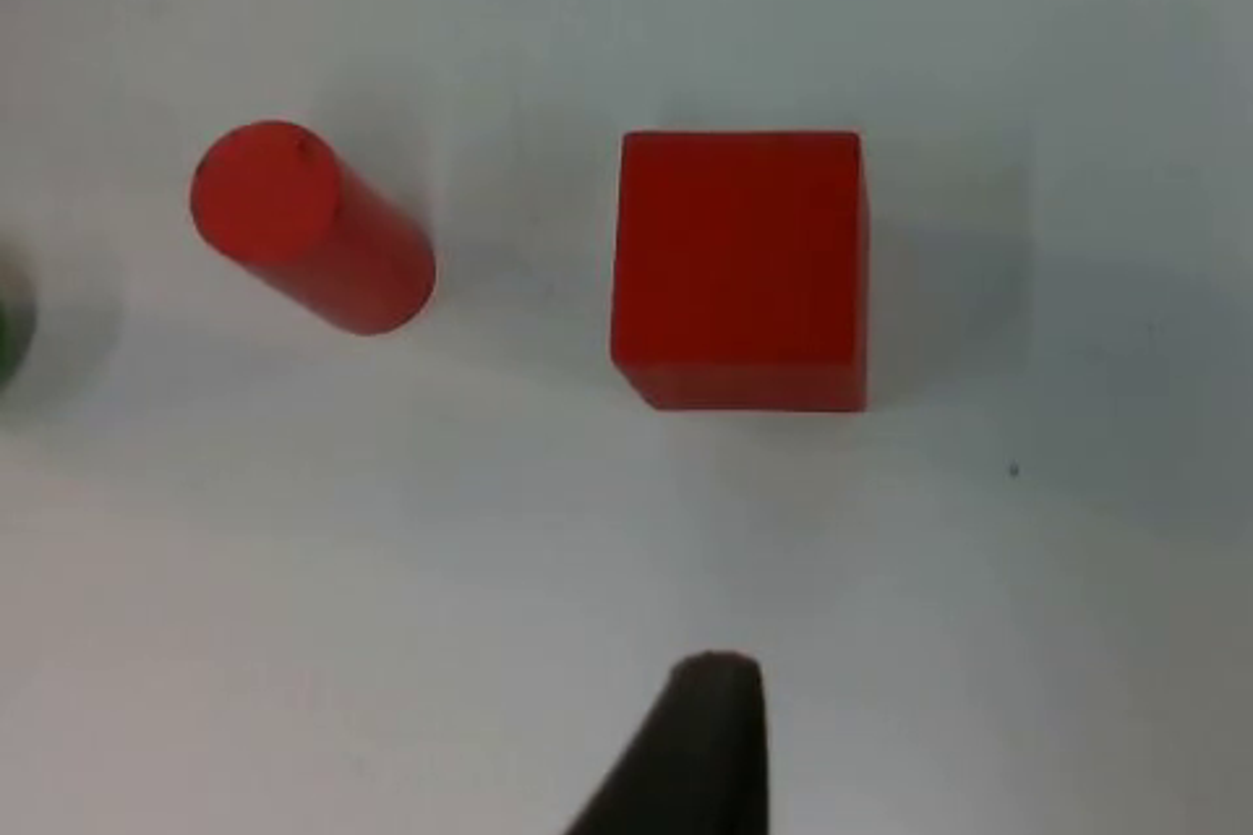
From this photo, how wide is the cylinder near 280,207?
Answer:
2.8 centimetres
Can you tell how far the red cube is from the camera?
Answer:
30.3 centimetres
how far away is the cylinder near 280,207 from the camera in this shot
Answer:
30.3 centimetres
